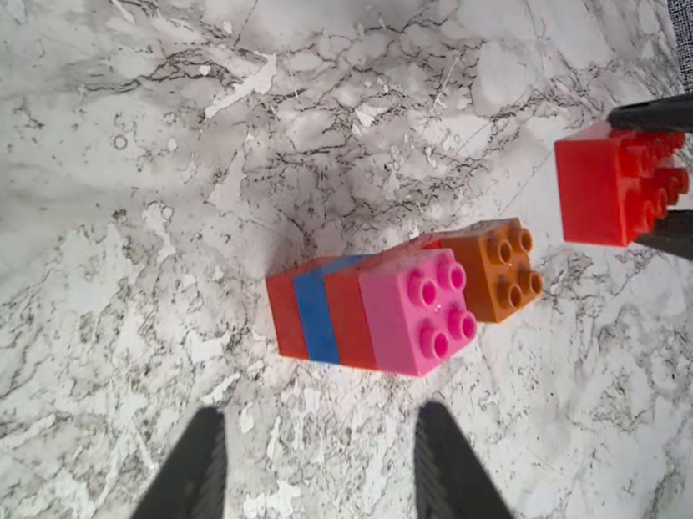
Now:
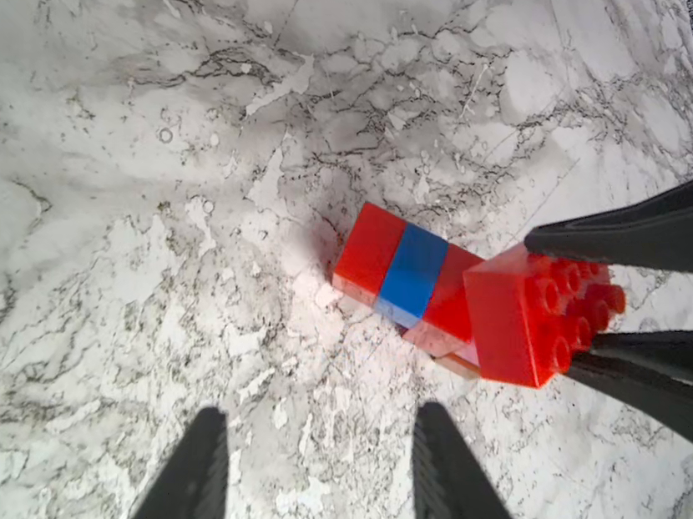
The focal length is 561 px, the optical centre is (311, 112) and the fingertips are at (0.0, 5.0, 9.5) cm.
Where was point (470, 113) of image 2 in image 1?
[441, 107]
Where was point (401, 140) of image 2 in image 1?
[369, 137]
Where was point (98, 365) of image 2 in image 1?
[53, 378]
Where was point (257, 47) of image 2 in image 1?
[216, 48]
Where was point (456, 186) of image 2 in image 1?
[427, 181]
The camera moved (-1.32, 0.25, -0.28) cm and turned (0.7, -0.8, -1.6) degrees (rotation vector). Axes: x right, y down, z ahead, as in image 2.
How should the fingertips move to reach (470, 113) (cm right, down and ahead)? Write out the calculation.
Same point in image 1: (441, 107)
Lens distortion: small
Corrected for the turn = (441, 107) rotated by (-0.7, 0.8, 1.6) degrees = (449, 118)
Shift in x = 449 − 470 = -21 px
Pixels from centre = 449 − 311 = 138 px
Depth = (focal length × move right − pixels from centre × move ahead) ÷ shift = (561 × (-1.32) − 138 × (-0.28)) ÷ (-21) = (-740.52 − (-38.64)) ÷ (-21) = -701.88 ÷ (-21) = 33.4 cm
Right of the camera = (x − centre x) × depth ÷ focal length = (470 − 311) × 33.4 ÷ 561 = 9.5 cm
Down from the camera = (y − centre y) × depth ÷ focal length = (113 − 112) × 33.4 ÷ 561 = 0.1 cm
Offset = (right, down, depth) − fingertips = (9.5, 0.1, 33.4) − (0.0, 5.0, 9.5) = (9.5, -4.9, 23.9) cm
Between the fingers? no
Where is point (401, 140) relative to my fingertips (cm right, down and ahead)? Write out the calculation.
Same point in image 1: (369, 137)
Lens distortion: small
Corrected for the turn = (369, 137) rotated by (-0.7, 0.8, 1.6) degrees = (376, 146)
Shift in x = 376 − 401 = -25 px
Pixels from centre = 376 − 311 = 65 px
Depth = (focal length × move right − pixels from centre × move ahead) ÷ shift = (561 × (-1.32) − 65 × (-0.28)) ÷ (-25) = (-740.52 − (-18.2)) ÷ (-25) = -722.32 ÷ (-25) = 28.9 cm
Right of the camera = (x − centre x) × depth ÷ focal length = (401 − 311) × 28.9 ÷ 561 = 4.6 cm
Down from the camera = (y − centre y) × depth ÷ focal length = (140 − 112) × 28.9 ÷ 561 = 1.4 cm
Offset = (right, down, depth) − fingertips = (4.6, 1.4, 28.9) − (0.0, 5.0, 9.5) = (4.6, -3.6, 19.4) cm
Between the fingers? no
